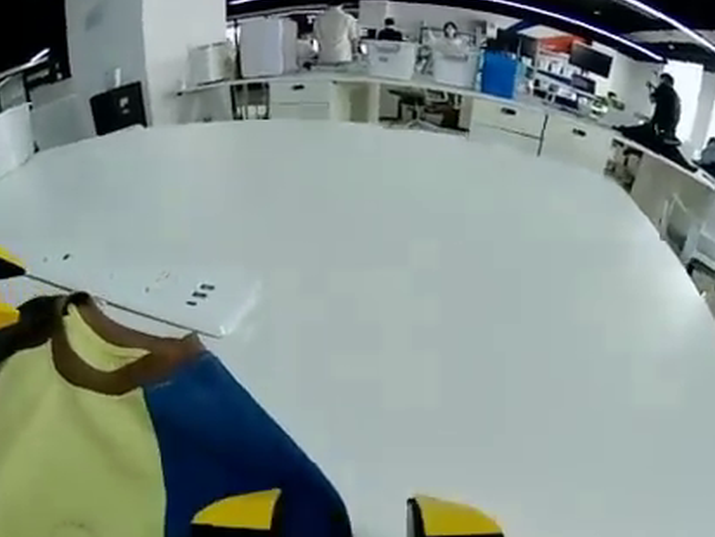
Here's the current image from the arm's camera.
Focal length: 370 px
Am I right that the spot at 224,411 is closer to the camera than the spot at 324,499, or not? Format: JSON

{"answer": false}

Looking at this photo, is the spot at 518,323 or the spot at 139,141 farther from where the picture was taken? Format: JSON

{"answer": "spot at 139,141"}

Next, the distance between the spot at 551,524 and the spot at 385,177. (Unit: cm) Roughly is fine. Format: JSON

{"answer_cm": 41}

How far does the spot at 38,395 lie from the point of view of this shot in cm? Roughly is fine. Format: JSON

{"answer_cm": 16}

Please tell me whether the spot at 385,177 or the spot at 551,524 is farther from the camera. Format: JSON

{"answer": "spot at 385,177"}

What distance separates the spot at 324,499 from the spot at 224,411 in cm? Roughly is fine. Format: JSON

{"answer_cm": 7}

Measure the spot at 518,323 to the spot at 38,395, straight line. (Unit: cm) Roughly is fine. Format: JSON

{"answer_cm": 34}

